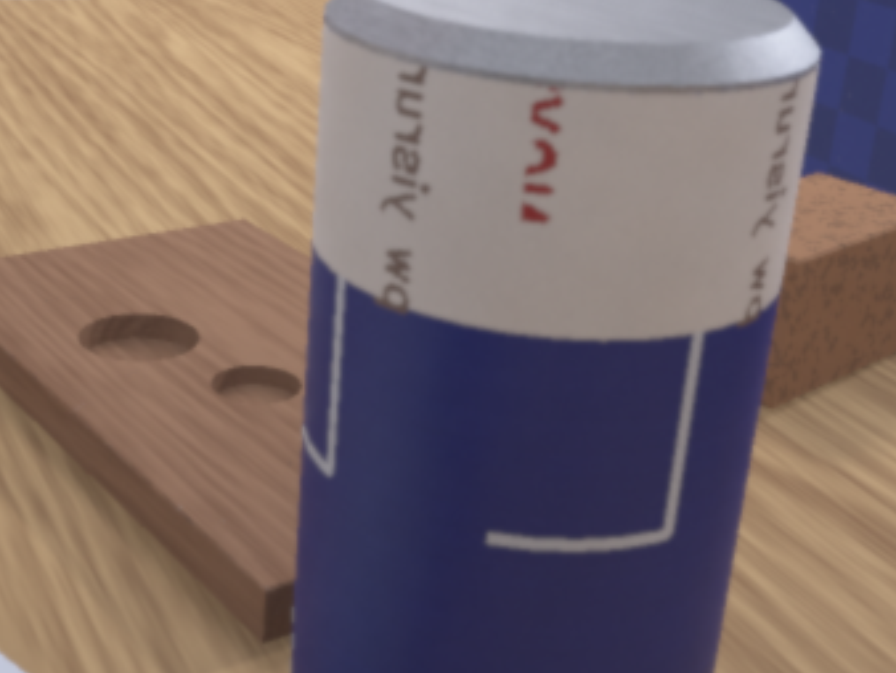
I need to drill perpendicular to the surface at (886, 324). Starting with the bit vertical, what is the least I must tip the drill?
approx. 90°

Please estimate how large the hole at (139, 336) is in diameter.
approx. 3 centimeters

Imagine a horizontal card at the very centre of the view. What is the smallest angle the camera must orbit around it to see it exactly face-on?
approx. 67°

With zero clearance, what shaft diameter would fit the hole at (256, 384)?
approx. 2 centimeters

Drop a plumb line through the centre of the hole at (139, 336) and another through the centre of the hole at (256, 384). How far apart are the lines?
approx. 4 centimeters

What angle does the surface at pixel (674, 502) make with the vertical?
approx. 0°

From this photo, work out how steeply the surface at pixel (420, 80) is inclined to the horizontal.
approx. 90°

